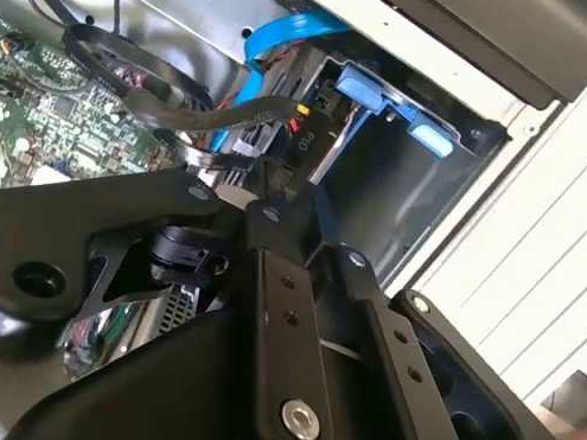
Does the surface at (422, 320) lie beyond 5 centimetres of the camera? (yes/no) yes
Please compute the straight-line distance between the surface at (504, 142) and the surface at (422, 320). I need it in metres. 0.081 metres or so.
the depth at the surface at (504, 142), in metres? It's about 0.163 metres away.
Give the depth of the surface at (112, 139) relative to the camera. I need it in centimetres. Around 30.3 centimetres.
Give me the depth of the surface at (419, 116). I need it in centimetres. 17.1 centimetres, roughly.
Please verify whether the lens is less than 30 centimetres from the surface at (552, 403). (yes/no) no
